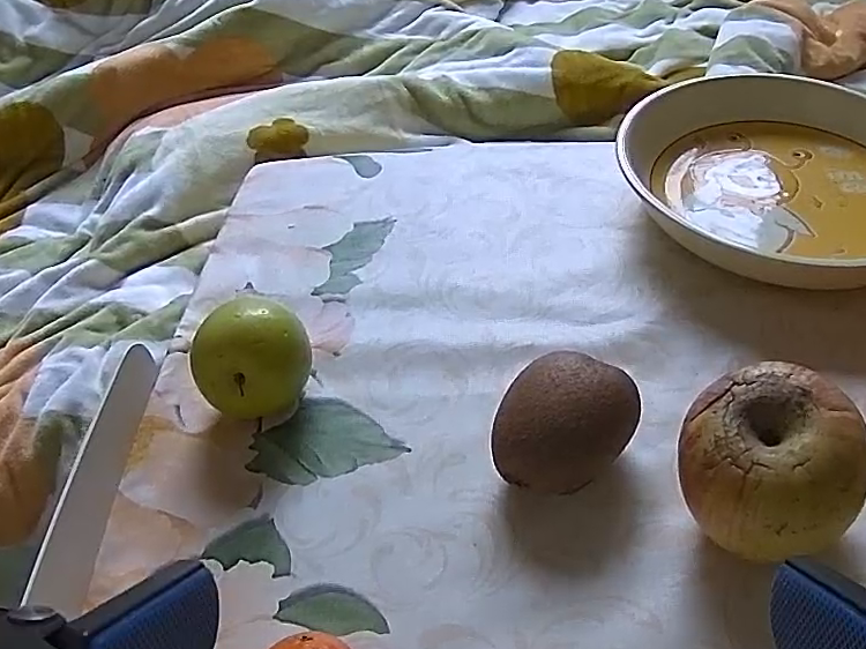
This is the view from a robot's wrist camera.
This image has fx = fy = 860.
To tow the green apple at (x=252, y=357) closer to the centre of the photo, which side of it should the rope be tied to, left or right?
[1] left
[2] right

2

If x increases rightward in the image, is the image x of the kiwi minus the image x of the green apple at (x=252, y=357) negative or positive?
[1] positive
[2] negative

1

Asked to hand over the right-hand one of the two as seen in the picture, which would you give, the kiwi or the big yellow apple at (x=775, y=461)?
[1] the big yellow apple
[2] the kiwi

1

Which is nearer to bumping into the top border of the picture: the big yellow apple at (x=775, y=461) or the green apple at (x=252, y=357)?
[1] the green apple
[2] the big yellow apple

1

